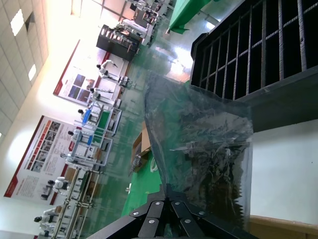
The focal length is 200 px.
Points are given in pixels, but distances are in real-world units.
The point at column 101, row 80 and the point at column 72, row 91: distance?

around 1.24 m

closer one? the point at column 100, row 54 / the point at column 51, row 20

the point at column 51, row 20

depth from camera for the point at column 72, row 91

around 7.56 m

What depth would a depth sensor at the camera report for the point at column 26, row 79?

around 6.58 m

